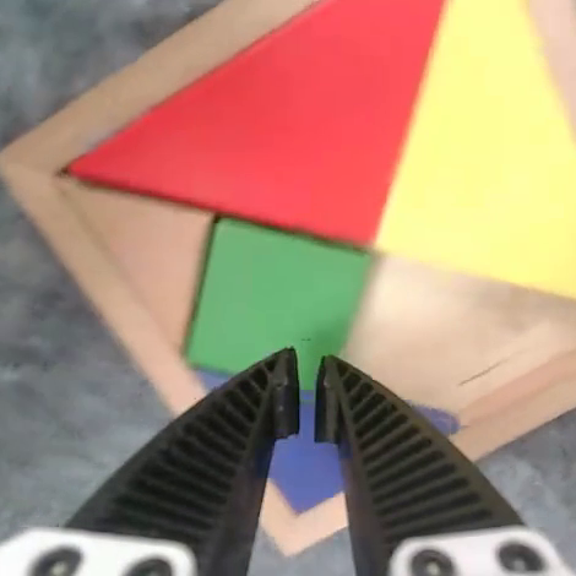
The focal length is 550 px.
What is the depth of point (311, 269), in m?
0.13
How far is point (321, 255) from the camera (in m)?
0.13
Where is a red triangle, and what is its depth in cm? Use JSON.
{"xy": [286, 137], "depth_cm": 12.0}
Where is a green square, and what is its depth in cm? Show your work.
Pixel: (280, 288)
Edge pixels: (201, 289), (349, 323)
Size in the image = sqrt((349 - 201)^2 + (323 - 289)^2) = 152 px
Real size: about 3.5 cm
Distance = focal length * real size / size in the image = 550 * 3.5 / 152 = 12.7 cm
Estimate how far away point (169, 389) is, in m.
0.13
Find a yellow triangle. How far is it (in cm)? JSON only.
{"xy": [498, 196], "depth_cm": 12.5}
